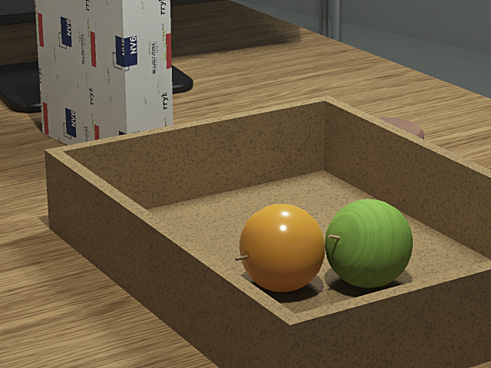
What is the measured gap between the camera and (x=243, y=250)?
114.0 centimetres

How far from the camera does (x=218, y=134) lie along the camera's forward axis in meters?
1.339

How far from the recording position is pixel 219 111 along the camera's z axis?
1601mm

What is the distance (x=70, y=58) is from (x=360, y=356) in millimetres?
588

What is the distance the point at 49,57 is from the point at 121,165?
9.40 inches

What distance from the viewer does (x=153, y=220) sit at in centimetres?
111.0

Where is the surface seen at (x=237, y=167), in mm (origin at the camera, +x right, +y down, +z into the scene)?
(-8, -16, 1362)

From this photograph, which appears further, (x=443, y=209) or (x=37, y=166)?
(x=37, y=166)

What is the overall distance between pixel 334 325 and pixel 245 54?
89.6 centimetres

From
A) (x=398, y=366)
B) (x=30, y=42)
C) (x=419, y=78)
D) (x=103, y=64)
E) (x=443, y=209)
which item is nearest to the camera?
(x=398, y=366)

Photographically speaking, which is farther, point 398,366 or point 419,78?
point 419,78

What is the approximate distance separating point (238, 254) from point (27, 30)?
80.5cm

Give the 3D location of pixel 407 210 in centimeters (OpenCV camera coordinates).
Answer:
(14.7, 2.4, 130.6)

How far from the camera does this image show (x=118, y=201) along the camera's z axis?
1.148 metres

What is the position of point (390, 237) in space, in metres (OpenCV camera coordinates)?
(0.113, 0.042, 1.125)

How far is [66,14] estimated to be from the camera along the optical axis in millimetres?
1439

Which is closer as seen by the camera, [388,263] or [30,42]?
[388,263]

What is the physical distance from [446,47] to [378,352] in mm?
3730

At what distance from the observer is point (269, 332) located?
3.176 feet

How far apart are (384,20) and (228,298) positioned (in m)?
3.878

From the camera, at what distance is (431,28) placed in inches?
184.56

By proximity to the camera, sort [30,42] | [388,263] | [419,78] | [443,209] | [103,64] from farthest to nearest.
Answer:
1. [30,42]
2. [419,78]
3. [103,64]
4. [443,209]
5. [388,263]

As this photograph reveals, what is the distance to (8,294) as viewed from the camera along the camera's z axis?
116.1 centimetres
